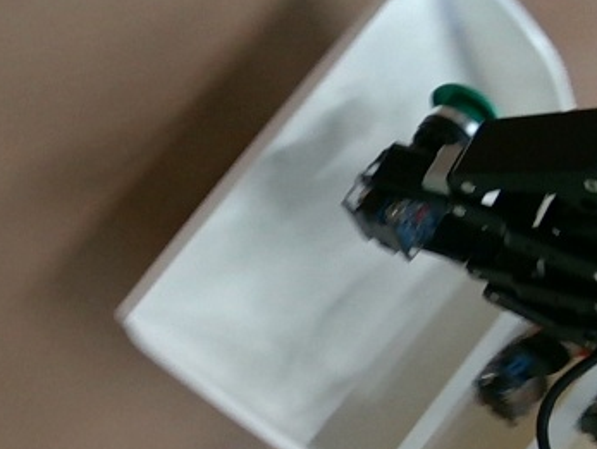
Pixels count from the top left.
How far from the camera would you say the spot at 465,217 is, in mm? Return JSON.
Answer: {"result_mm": 319}
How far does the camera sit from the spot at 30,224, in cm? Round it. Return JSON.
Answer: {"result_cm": 36}
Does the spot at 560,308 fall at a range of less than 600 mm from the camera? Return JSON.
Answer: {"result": true}
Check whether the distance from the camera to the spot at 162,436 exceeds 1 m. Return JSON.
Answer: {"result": false}
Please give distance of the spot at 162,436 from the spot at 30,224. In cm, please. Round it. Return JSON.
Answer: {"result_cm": 21}
